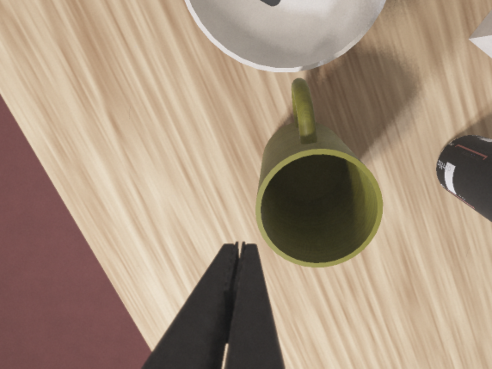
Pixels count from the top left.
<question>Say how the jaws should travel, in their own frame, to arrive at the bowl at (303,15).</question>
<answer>Right 1.3 in / up 3.9 in / forward 7.3 in.</answer>
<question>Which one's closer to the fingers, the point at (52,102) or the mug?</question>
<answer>The mug.</answer>
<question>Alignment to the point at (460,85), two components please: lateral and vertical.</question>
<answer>Right 6.3 in / up 1.9 in.</answer>
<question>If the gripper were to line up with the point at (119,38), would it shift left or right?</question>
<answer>Left.</answer>
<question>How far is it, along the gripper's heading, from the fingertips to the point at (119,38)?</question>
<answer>~7.4 in.</answer>
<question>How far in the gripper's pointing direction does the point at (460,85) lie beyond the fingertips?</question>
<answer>~7.4 in.</answer>
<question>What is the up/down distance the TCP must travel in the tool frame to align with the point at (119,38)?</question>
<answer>Up 3.3 in.</answer>
